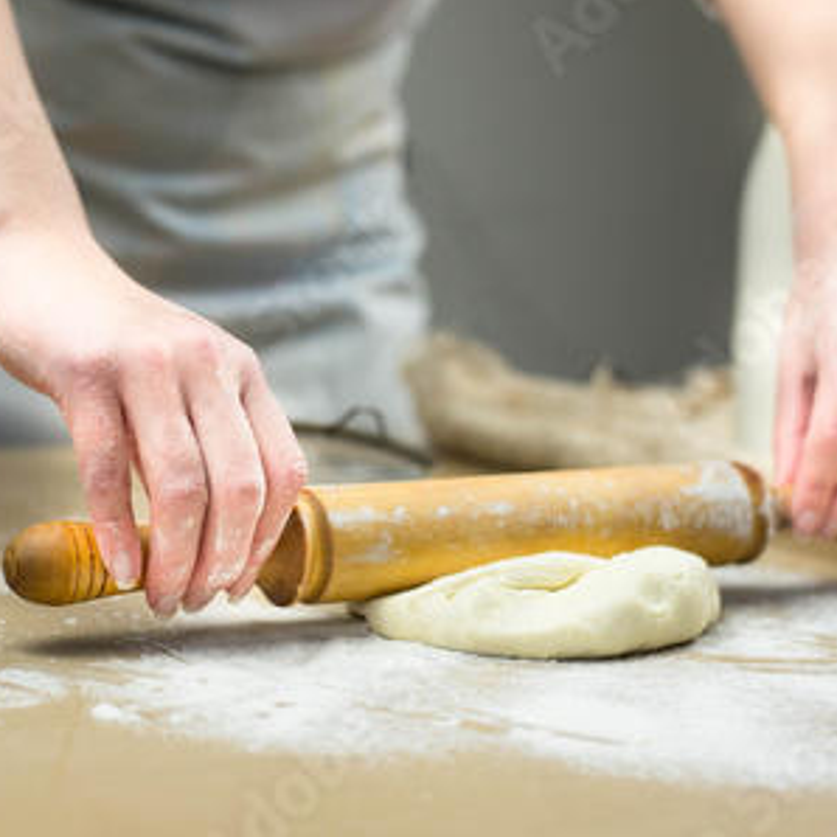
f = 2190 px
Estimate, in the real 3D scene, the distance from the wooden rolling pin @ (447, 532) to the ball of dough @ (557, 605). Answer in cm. about 5.7 cm
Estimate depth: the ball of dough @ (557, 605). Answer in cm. about 82.4 cm
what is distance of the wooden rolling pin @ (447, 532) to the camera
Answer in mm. about 858 mm
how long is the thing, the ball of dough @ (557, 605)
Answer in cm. about 13.6 cm
